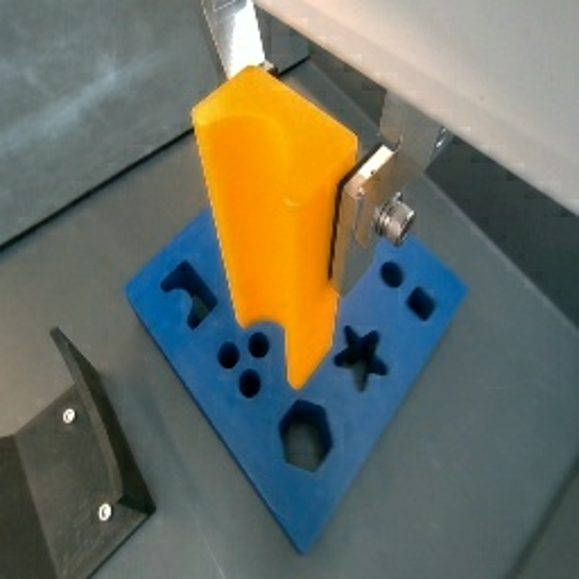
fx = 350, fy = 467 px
(1) Say the depth of point column 105, row 290. [inches]
Solution: ~14.8 in.
(2) Tell me the distance between the camera and point column 57, row 396. [inches]
Solution: ~13.1 in.
(3) Would you say point column 193, row 333 is behind point column 240, row 277, depth-wise, from the camera's view?
Solution: Yep.
(4) Is point column 152, row 372 or is point column 437, row 170 the farther one from the camera?
Solution: Point column 437, row 170.
(5) Say whether point column 372, row 405 is located less than 20 in from the camera that shot this.
Solution: Yep.
